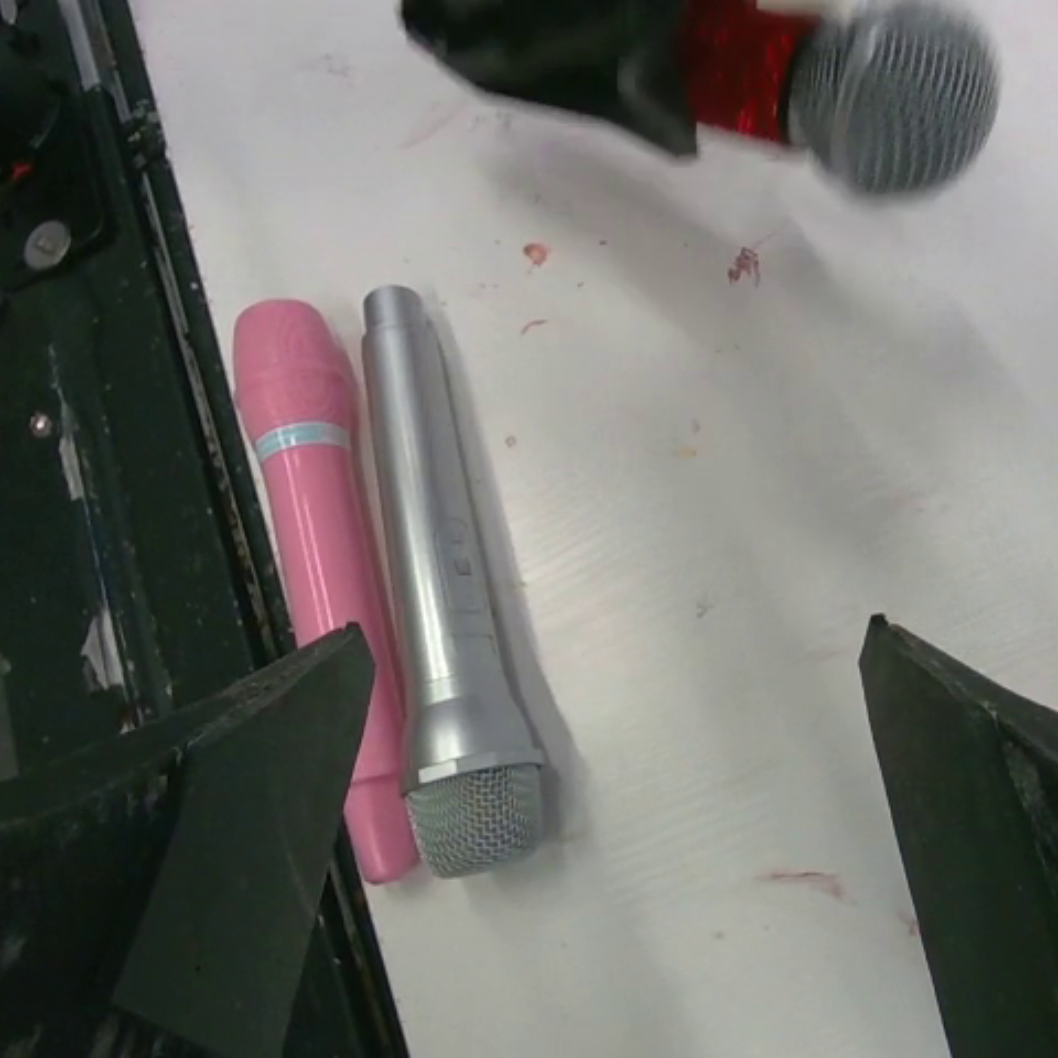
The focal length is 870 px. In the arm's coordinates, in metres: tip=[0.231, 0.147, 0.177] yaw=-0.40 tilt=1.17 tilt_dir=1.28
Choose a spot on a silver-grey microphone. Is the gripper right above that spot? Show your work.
Silver-grey microphone: at (474, 776)
Going straight down, the gripper lands at: (749, 716)
Offset right in the image ≈ -0.084 m
Offset up in the image ≈ -0.020 m
Image right, in the arm's axes = (cos(yaw), sin(yaw)) = (cos(-0.40), sin(-0.40)) = (0.921, -0.389)
Image up, in the arm's axes = (-sin(yaw), cos(yaw)) = (0.389, 0.921)
Move = offset right × image right + offset up × image up = -0.084 × (0.921, -0.389) + (-0.020) × (0.389, 0.921) = (-0.085, 0.014) m
Goal = tip + move = (0.231, 0.147) + (-0.085, 0.014) = (0.146, 0.161) m
Length of the move = √((-0.085)² + 0.014²) = 0.086 m
Lined up (within 0.02 m)? 0.086 ≥ 0.02, so no
